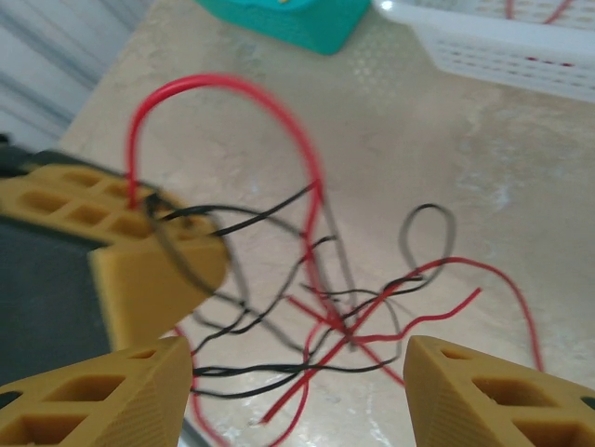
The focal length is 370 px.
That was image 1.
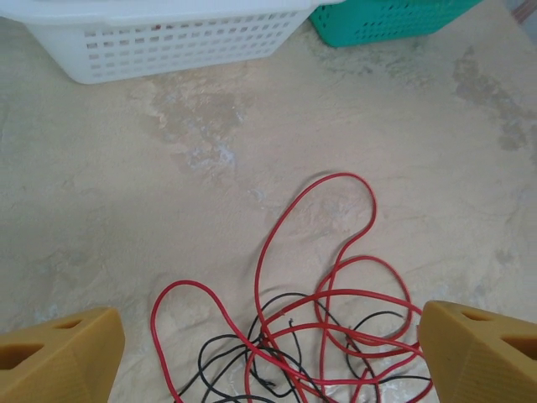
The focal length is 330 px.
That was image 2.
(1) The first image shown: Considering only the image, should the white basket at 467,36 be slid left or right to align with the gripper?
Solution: Left
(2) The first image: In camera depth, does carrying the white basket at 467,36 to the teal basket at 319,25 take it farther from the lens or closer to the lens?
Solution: Farther
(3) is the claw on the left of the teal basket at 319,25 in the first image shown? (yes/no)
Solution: Yes
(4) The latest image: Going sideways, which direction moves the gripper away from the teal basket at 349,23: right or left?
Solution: Left
